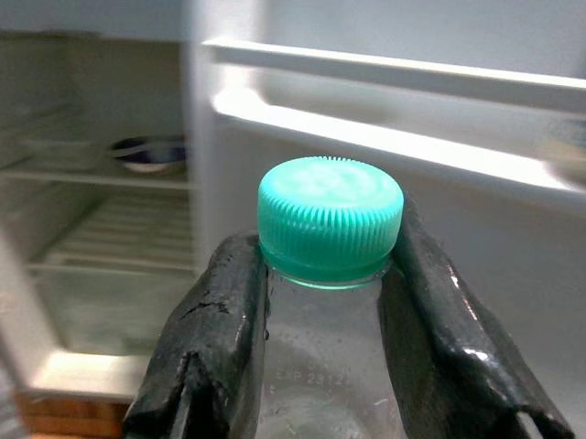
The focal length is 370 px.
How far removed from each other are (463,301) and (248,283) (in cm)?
3.8

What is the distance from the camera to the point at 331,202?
0.070 meters

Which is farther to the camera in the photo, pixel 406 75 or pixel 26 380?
pixel 26 380

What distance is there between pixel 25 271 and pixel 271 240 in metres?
0.723

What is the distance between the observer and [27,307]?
640mm

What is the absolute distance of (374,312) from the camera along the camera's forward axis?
0.081m

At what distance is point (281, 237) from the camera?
2.86 inches

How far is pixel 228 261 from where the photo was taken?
0.074 metres

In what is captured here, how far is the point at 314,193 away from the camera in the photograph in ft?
0.241

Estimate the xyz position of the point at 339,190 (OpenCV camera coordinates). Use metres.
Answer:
(0.009, -0.005, 0.074)

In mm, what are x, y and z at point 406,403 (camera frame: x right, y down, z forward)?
(22, 37, 71)

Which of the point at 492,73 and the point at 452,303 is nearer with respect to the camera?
the point at 452,303

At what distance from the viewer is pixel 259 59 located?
0.250 m

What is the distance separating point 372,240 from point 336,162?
2.5cm

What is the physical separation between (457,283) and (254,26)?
0.258 metres

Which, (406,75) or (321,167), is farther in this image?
(406,75)

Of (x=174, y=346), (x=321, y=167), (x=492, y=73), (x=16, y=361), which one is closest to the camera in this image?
(x=174, y=346)

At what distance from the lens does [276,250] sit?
7.4cm

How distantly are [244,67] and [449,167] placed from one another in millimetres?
157

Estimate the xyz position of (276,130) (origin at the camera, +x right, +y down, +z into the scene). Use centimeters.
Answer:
(-1.0, -5.7, 25.2)

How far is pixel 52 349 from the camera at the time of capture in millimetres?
708

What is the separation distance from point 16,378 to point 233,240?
2.660ft

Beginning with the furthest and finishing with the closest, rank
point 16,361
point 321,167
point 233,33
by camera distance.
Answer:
point 16,361
point 233,33
point 321,167
